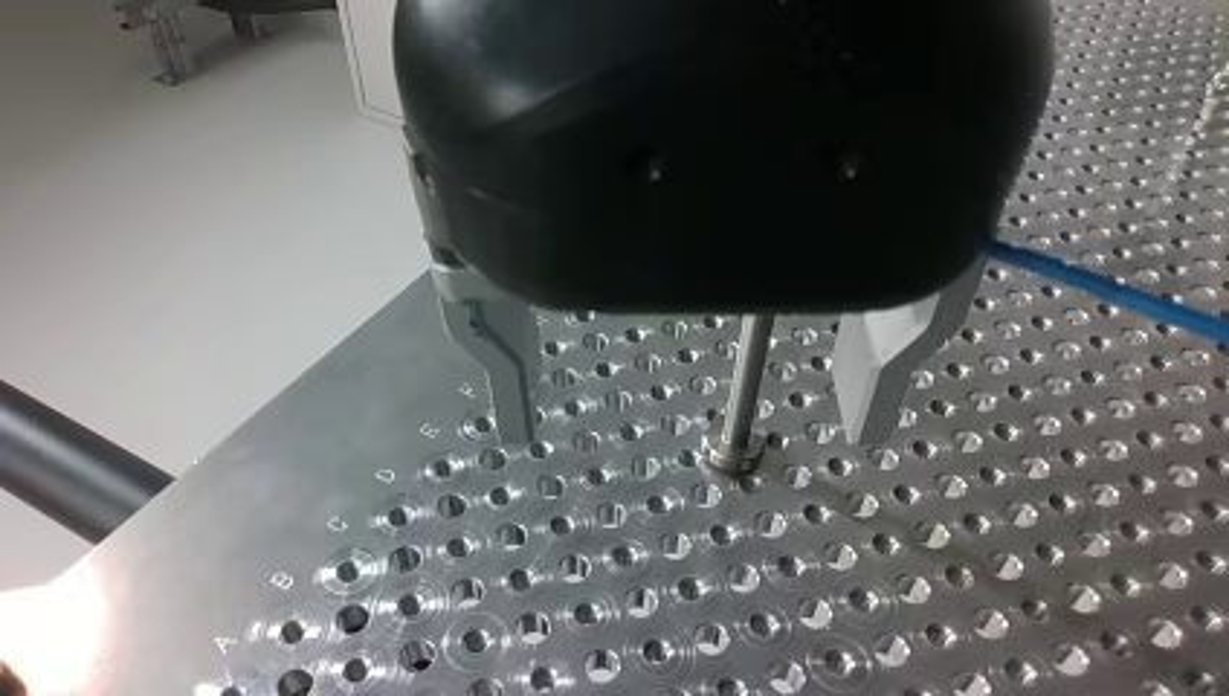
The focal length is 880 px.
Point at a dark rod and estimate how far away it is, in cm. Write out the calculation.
Position in the image: (71, 471)
Edges: (41, 510), (87, 430)
Span in pixels = √((87 − 41)² + (510 − 430)²) = 92 px
Actual span ≈ 2.9 cm
Depth = focal length × actual span / span in pixels = 880 × 2.9 / 92 = 27.7 cm
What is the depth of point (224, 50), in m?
1.939
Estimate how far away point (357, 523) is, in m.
0.243
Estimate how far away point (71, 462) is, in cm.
28.7
